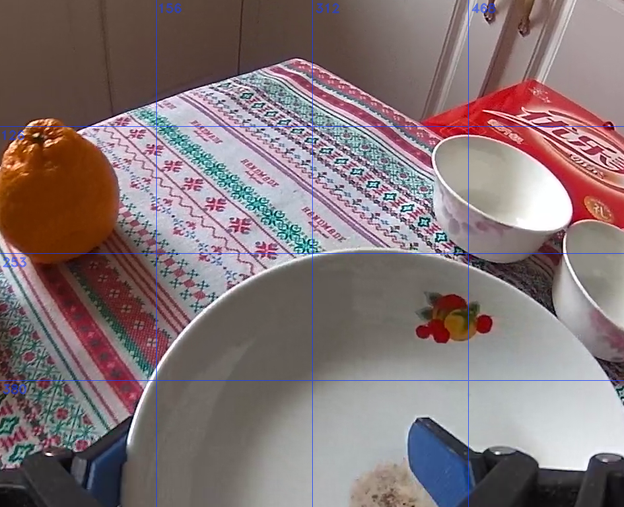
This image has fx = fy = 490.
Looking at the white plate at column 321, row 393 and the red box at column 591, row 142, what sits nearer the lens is the white plate.
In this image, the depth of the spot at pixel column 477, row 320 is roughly 18 cm.
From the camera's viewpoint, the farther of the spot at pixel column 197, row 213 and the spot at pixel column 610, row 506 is the spot at pixel column 197, row 213.
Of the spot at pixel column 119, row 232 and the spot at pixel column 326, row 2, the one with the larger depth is the spot at pixel column 326, row 2.
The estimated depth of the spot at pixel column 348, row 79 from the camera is 104 cm.
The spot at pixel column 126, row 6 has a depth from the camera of 89 cm.
